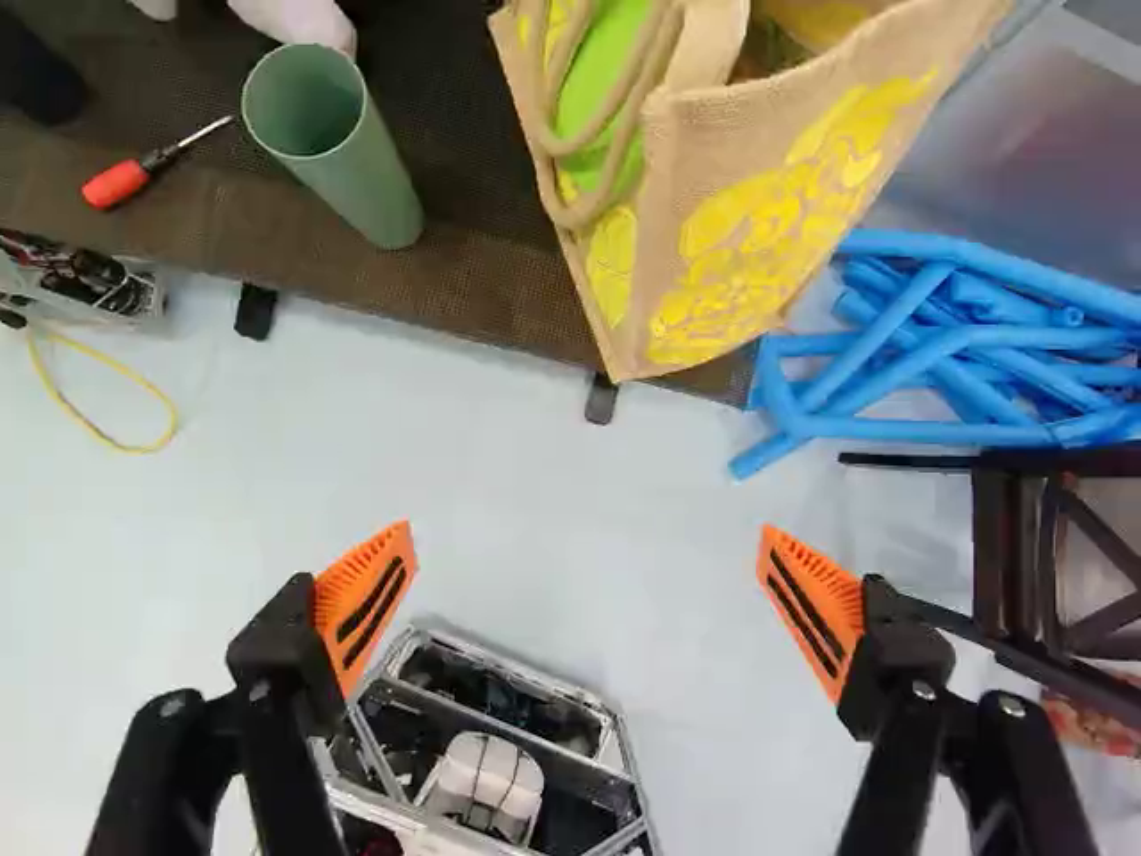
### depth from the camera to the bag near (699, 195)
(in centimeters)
20.2

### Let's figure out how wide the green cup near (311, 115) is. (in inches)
3.1

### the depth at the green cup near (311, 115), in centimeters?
34.6

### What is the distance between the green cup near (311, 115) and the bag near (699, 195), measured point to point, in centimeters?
35.3

